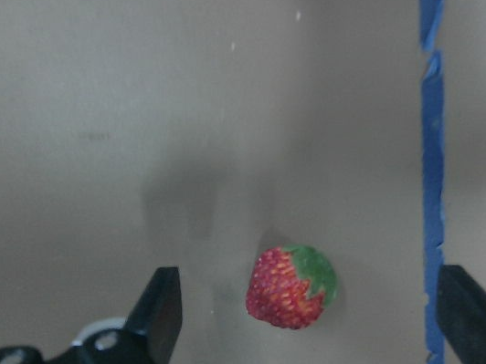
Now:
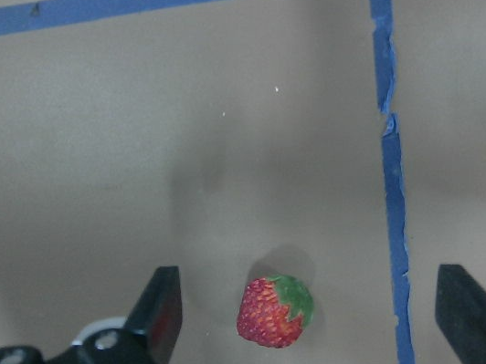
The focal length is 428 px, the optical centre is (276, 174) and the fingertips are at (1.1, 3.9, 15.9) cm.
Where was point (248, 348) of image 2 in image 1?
[259, 329]
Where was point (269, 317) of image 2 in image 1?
[285, 294]
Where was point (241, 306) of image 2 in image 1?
[252, 281]
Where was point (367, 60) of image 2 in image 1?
out of view
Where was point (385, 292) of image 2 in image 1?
[415, 267]
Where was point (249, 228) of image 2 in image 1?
[262, 190]
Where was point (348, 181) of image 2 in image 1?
[380, 134]
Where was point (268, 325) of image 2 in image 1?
[283, 302]
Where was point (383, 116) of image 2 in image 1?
[425, 54]
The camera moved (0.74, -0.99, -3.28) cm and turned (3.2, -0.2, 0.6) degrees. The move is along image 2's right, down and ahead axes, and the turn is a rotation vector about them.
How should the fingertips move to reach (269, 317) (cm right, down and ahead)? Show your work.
Match in image 1: (285, 294)
Lens distortion: small
Without the rotation = (285, 294) rotated by (-3.2, 0.2, -0.6) degrees = (288, 320)
Parallax in x = 288 - 269 = 19 px
Pixels from centre = 288 - 276 = 12 px
Depth = (focal length * move right - pixels from centre * move ahead) / parallax = (428 * 0.74 - 12 * (-3.28)) / 19 = (316.72 - (-39.36)) / 19 = 356.08 / 19 = 18.7 cm
Right of the camera = (x - centre x) * depth / focal length = (269 - 276) * 18.7 / 428 = -0.3 cm
Down from the camera = (y - centre y) * depth / focal length = (317 - 174) * 18.7 / 428 = 6.2 cm
Offset = (right, down, depth) - fingertips = (-0.3, 6.2, 18.7) - (1.1, 3.9, 15.9) = (-1.4, 2.3, 2.8) cm
Is that point where the fingertips would close? no
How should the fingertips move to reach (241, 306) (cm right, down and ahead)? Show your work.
Match in image 1: (252, 281)
Lens distortion: small
Without the rotation = (252, 281) rotated by (-3.2, 0.2, -0.6) degrees = (254, 307)
Parallax in x = 254 - 241 = 13 px
Pixels from centre = 254 - 276 = -22 px
Depth = (focal length * move right - pixels from centre * move ahead) / parallax = (428 * 0.74 - (-22) * (-3.28)) / 13 = (316.72 - 72.16) / 13 = 244.56 / 13 = 18.8 cm
Right of the camera = (x - centre x) * depth / focal length = (241 - 276) * 18.8 / 428 = -1.5 cm
Down from the camera = (y - centre y) * depth / focal length = (306 - 174) * 18.8 / 428 = 5.8 cm
Offset = (right, down, depth) - fingertips = (-1.5, 5.8, 18.8) - (1.1, 3.9, 15.9) = (-2.6, 1.9, 2.9) cm
Is that point where the fingertips would close? no
